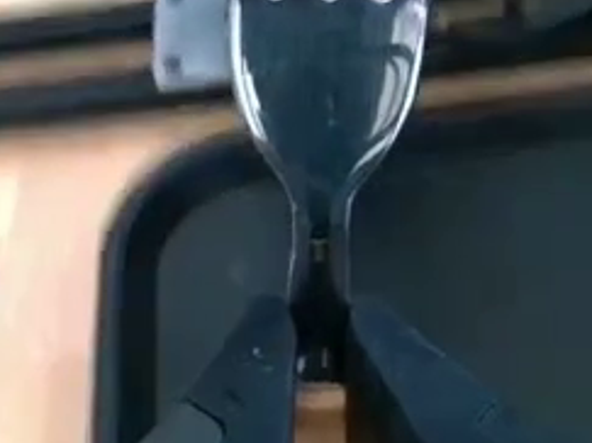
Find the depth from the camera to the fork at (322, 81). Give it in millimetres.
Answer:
104 mm
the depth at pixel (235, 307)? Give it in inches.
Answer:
12.7 in
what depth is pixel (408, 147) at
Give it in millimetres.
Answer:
357 mm
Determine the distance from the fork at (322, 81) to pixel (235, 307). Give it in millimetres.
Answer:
226 mm
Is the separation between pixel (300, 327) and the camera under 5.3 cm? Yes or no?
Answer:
no
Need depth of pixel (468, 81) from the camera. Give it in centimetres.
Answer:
37.2 cm
